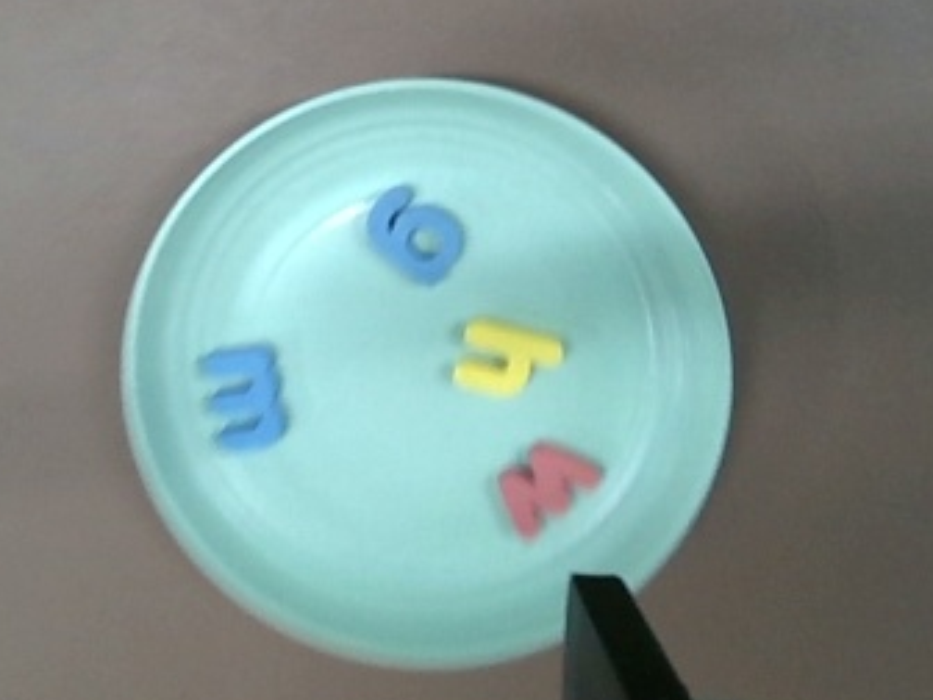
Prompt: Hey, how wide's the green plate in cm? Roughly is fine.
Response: I'd put it at 20cm.

